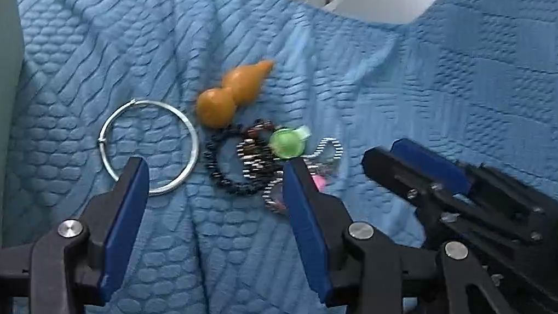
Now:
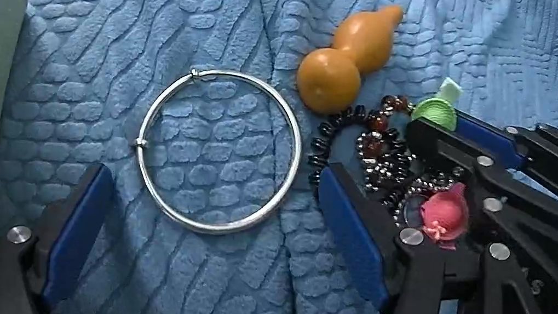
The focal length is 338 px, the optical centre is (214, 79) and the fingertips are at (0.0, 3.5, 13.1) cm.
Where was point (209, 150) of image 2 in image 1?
[142, 147]
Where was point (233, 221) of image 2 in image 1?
[156, 188]
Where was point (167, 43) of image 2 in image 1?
[117, 83]
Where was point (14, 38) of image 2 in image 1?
[18, 74]
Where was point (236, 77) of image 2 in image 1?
[158, 105]
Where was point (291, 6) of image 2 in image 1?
[194, 62]
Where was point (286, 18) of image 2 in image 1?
[190, 70]
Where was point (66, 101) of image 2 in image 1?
[53, 116]
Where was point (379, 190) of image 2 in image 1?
[254, 176]
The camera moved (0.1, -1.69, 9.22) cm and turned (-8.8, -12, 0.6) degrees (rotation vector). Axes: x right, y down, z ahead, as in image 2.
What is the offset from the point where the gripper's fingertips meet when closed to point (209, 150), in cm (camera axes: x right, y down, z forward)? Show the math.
Same point in image 1: (142, 147)
Lens distortion: small
With the camera's turn undone = (142, 147) rotated by (8.8, 12, -0.6) degrees = (215, 93)
Disparity in y = 93 − 150 = -57 px
Pixels from centre = 93 − 79 = 14 px
Depth = (focal length × move down − pixels from centre × move ahead) / disparity = (338 × (-1.69) − 14 × 9.22) / (-57) = (-571.22 − 129.08) / (-57) = -700.3 / (-57) = 12.3 cm
Right of the camera = (x − centre x) × depth / focal length = (209 − 214) × 12.3 / 338 = -0.2 cm
Down from the camera = (y − centre y) × depth / focal length = (150 − 79) × 12.3 / 338 = 2.6 cm
From the fingertips = (right, down, depth) − fingertips = (-0.2, 2.6, 12.3) − (0.0, 3.5, 13.1) = (-0.2, -0.9, -0.8) cm
Is that point where the fingertips would close? maybe
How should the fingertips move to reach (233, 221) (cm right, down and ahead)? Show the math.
Same point in image 1: (156, 188)
Lens distortion: small
With the camera's turn undone = (156, 188) rotated by (8.8, 12, -0.6) degrees = (229, 132)
Disparity in y = 132 − 221 = -89 px
Pixels from centre = 132 − 79 = 53 px
Depth = (focal length × move down − pixels from centre × move ahead) / disparity = (338 × (-1.69) − 53 × 9.22) / (-89) = (-571.22 − 488.66) / (-89) = -1059.88 / (-89) = 11.9 cm
Right of the camera ≈ 0.7 cm
Down from the camera ≈ 5.3 cm
From the fingertips = (right, down, depth) − fingertips = (0.7, 5.3, 11.9) − (0.0, 3.5, 13.1) = (0.7, 1.8, -1.2) cm
Is that point where the fingertips would close? maybe
